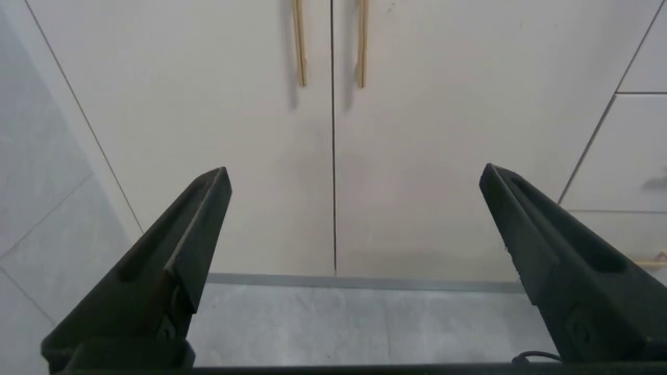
* **depth at the cabinet doors at (438, 156):** 553 millimeters
* **true distance the cabinet doors at (438, 156) to the spot at (202, 124):** 381 millimeters
* **the spot at (165, 91) z-depth:** 501 millimeters
* **camera range to the spot at (81, 155):** 571 millimeters
